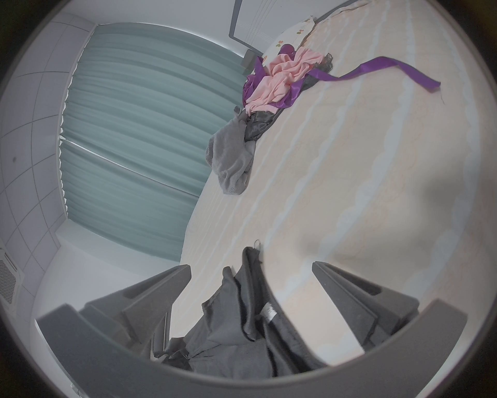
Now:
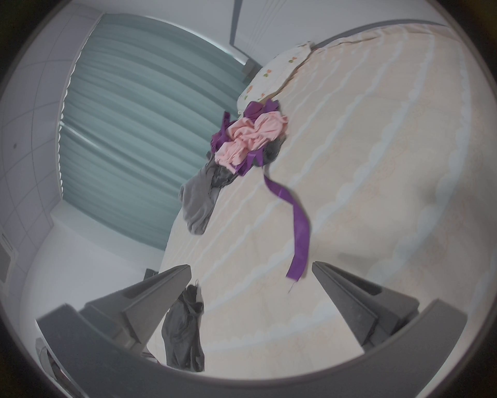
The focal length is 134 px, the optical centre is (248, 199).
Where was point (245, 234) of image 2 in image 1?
[341, 118]
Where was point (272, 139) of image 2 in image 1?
[317, 63]
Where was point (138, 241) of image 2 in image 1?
[150, 254]
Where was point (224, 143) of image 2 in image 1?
[264, 77]
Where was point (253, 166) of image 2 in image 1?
[302, 91]
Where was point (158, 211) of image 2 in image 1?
[169, 218]
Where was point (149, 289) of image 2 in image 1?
on the gripper
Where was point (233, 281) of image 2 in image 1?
[364, 165]
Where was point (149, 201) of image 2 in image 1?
[158, 208]
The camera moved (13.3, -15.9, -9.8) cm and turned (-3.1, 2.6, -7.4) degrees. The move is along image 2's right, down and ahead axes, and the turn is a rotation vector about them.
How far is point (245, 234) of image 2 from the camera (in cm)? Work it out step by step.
Same point in image 1: (341, 118)
Lens distortion: too large to triangulate
Depth ≈ 23.5 cm
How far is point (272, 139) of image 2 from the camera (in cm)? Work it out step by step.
Same point in image 1: (317, 63)
Lens distortion: too large to triangulate
Depth ≈ 29.0 cm
